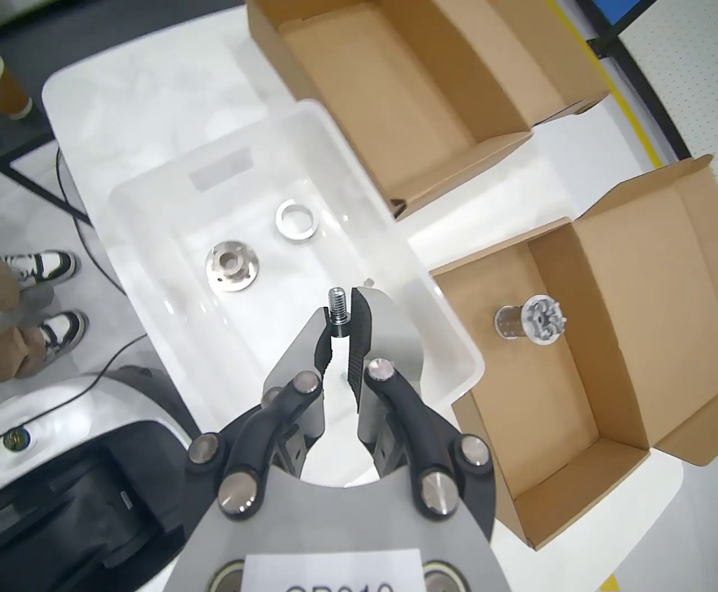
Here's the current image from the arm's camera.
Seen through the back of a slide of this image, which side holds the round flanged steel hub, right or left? right
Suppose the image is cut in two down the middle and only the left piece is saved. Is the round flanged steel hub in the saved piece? yes
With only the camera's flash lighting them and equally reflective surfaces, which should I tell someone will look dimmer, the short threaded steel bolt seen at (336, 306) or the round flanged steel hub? the round flanged steel hub
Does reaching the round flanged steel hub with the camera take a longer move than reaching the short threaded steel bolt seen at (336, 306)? yes
